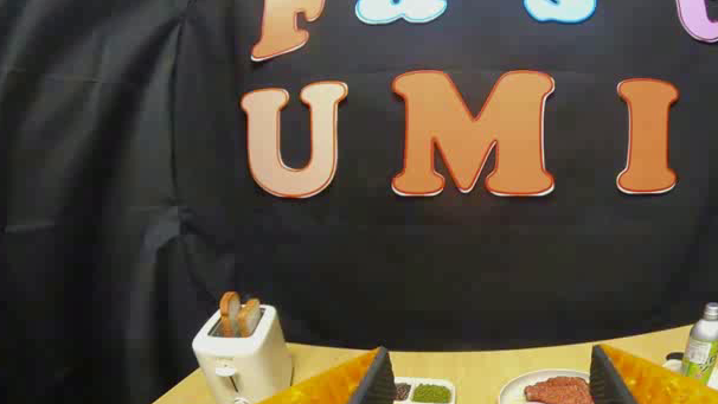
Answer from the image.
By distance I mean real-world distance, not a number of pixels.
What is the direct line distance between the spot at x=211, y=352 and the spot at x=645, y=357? I'd say 31.2 inches.
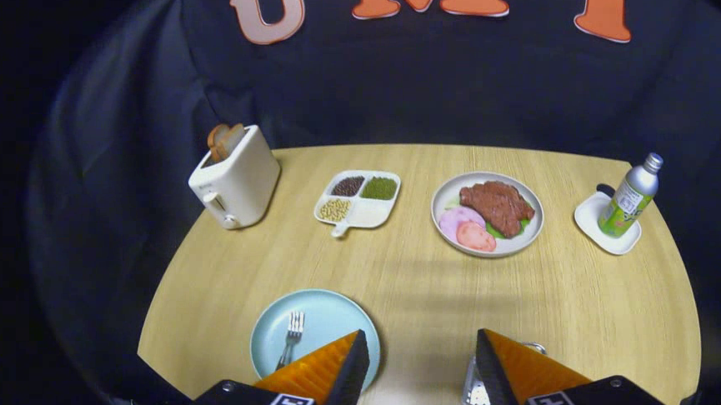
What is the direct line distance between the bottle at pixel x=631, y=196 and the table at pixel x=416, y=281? I'd say 14.7 inches.
